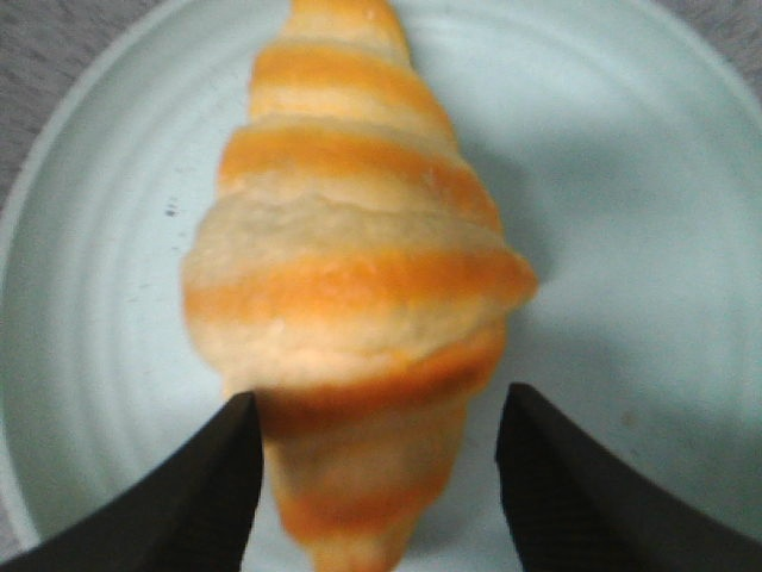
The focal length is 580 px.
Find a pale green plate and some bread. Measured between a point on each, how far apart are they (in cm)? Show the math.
Pale green plate: pixel (631, 215), depth ≈ 17.5 cm
Bread: pixel (351, 273), depth ≈ 12.0 cm
Offset in the image plane ≈ 8.2 cm
Depth offset = 17.5 - 12.0 = 5.5 cm
Total distance = √(offset in the image plane² + depth offset²) = √(8.2² + 5.5²) = 9.9 cm
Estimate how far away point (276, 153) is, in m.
0.137
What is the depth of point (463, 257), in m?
0.128
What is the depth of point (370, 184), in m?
0.130
